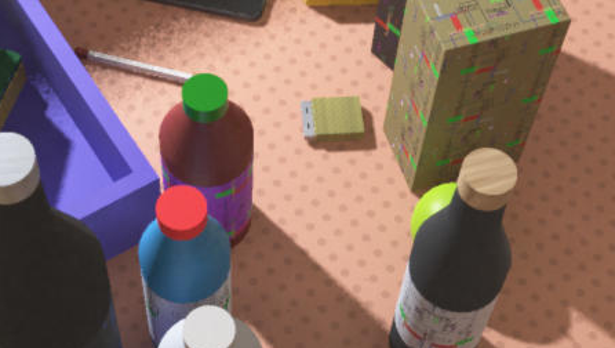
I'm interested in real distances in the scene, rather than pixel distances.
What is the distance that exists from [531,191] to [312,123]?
0.577ft

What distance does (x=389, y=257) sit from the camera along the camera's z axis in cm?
87.9

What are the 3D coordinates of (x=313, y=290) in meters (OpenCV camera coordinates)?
(0.004, 0.084, 0.862)

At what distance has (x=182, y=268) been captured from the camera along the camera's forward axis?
714 millimetres

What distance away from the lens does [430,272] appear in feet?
2.339

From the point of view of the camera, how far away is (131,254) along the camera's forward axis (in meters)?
0.869

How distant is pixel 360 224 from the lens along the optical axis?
0.893 meters

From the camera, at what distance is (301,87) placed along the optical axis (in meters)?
0.956

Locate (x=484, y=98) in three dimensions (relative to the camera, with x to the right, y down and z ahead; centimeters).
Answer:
(12.3, -5.2, 82.6)

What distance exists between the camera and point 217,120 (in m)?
0.762

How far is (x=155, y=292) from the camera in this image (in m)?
0.738

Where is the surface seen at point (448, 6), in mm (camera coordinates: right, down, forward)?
(93, -110, 778)

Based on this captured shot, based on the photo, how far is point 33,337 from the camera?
63.9cm
